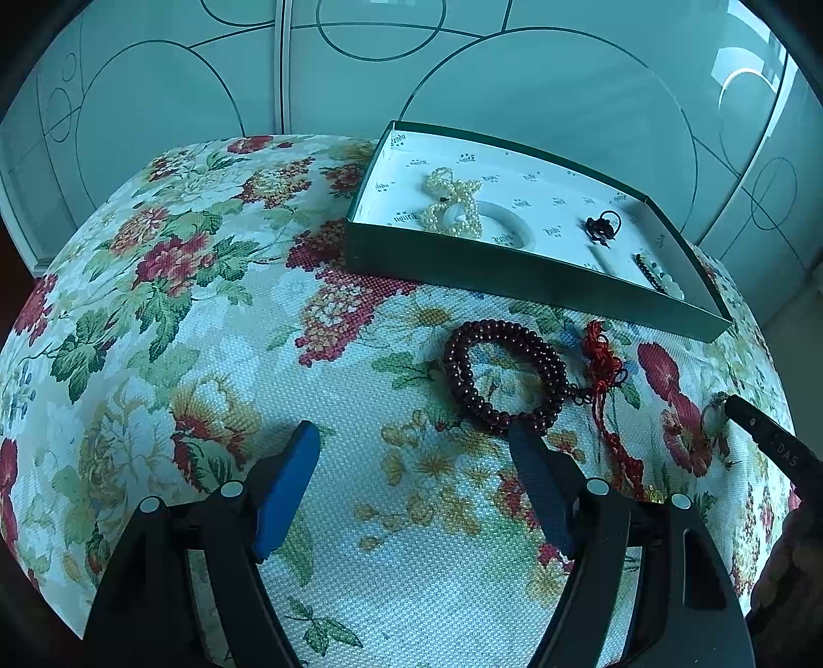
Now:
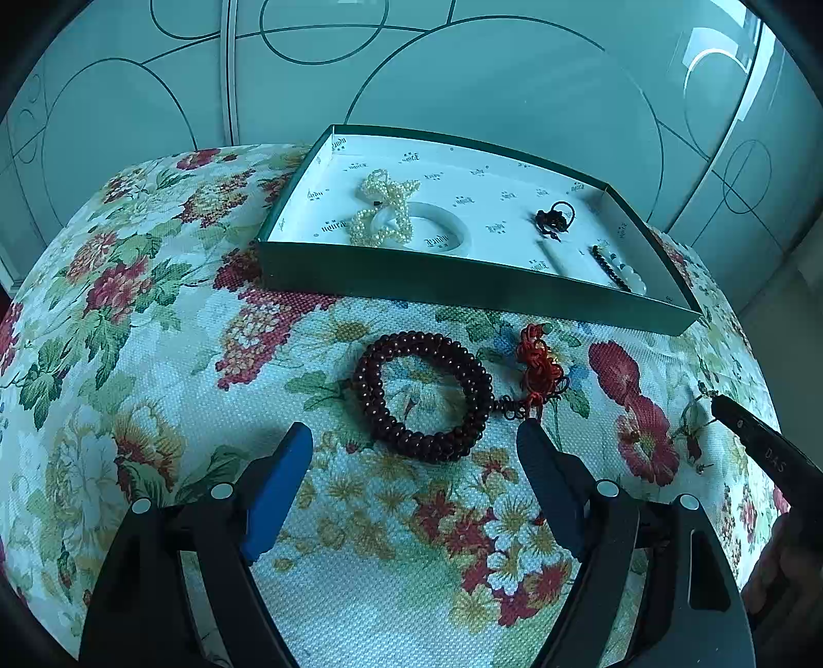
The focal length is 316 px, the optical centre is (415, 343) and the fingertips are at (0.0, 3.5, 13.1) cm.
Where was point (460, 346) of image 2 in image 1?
[536, 336]
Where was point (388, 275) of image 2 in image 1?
[470, 266]
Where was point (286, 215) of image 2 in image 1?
[363, 202]
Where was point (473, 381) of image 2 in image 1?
[549, 368]
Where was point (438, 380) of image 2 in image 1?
[515, 366]
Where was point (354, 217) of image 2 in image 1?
[426, 210]
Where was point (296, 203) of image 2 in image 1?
[368, 192]
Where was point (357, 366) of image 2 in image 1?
[445, 348]
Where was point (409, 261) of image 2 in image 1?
[490, 253]
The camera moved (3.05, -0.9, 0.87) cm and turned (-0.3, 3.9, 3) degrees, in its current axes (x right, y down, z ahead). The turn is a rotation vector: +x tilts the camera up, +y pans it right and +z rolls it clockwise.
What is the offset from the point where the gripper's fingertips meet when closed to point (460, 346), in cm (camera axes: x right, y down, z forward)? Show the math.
In image 1: (536, 336)
Lens distortion: too large to triangulate
Estimated depth ≈ 15.1 cm
Right of the camera = (x − centre x) × depth ÷ focal length = (460 − 415) × 15.1 ÷ 316 = 2.2 cm
Down from the camera = (y − centre y) × depth ÷ focal length = (346 − 343) × 15.1 ÷ 316 = 0.1 cm
From the fingertips = (right, down, depth) − fingertips = (2.2, 0.1, 15.1) − (0.0, 3.5, 13.1) = (2.2, -3.4, 2.0) cm
Between the fingers? no
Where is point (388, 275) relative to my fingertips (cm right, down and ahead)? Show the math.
In image 1: (470, 266)
Lens distortion: small
Corrected for the turn = (470, 266) rotated by (0.3, -3.9, -3) degrees = (444, 263)
Parallax in x = 444 − 388 = 56 px
Pixels from centre = 444 − 415 = 29 px
Depth = (focal length × move right − pixels from centre × move ahead) ÷ parallax = (316 × 3.05 − 29 × 0.87) ÷ 56 = (963.8 − 25.23) ÷ 56 = 938.57 ÷ 56 = 16.8 cm
Right of the camera = (x − centre x) × depth ÷ focal length = (388 − 415) × 16.8 ÷ 316 = -1.4 cm
Down from the camera = (y − centre y) × depth ÷ focal length = (275 − 343) × 16.8 ÷ 316 = -3.6 cm
From the fingertips = (right, down, depth) − fingertips = (-1.4, -3.6, 16.8) − (0.0, 3.5, 13.1) = (-1.4, -7.1, 3.7) cm
Between the fingers? no
